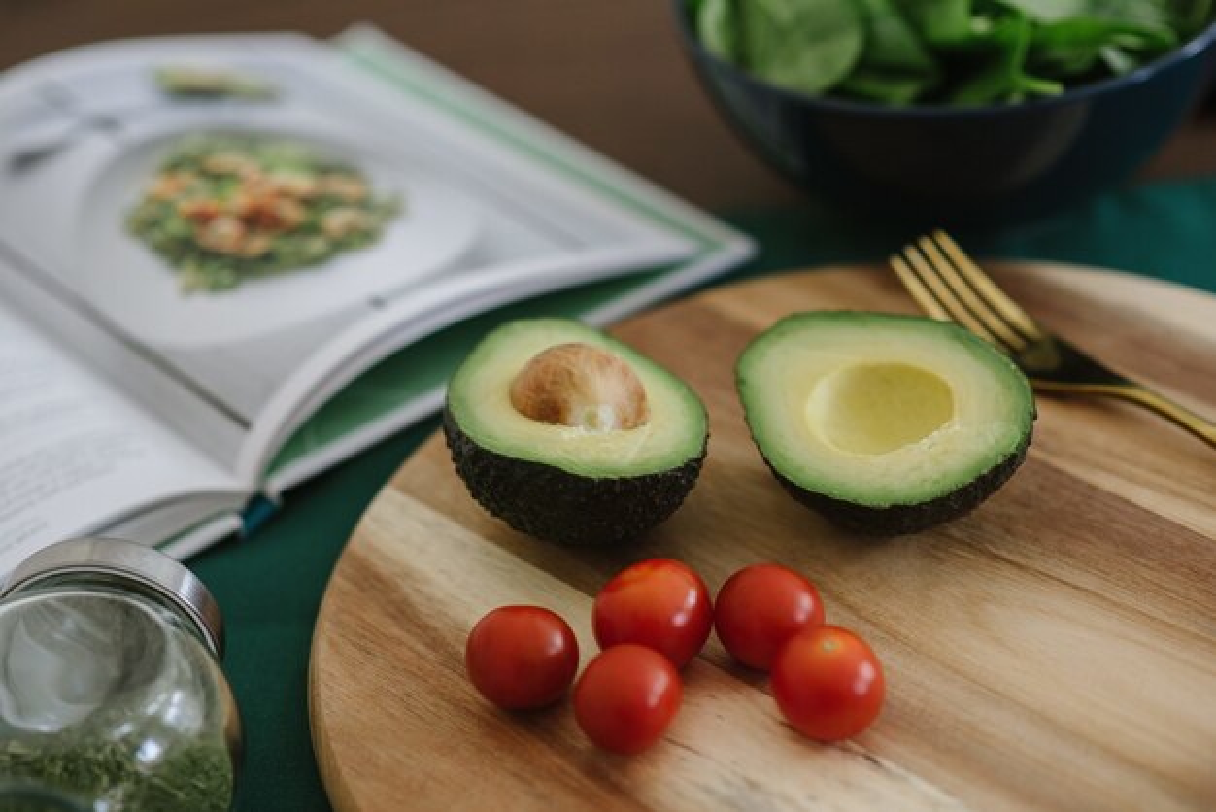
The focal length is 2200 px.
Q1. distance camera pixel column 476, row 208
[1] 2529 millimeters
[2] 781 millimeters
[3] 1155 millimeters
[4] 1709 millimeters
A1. 2

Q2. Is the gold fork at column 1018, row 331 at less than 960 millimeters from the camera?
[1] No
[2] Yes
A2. 2

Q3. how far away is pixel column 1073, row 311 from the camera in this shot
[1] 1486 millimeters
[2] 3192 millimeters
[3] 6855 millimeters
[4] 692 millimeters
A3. 4

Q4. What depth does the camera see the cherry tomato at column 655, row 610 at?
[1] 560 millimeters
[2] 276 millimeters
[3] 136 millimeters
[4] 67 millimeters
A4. 1

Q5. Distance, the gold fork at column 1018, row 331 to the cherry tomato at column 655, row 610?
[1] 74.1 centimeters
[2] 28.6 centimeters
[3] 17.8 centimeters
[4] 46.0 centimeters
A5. 3

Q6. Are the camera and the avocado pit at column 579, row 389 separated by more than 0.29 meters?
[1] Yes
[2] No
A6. 1

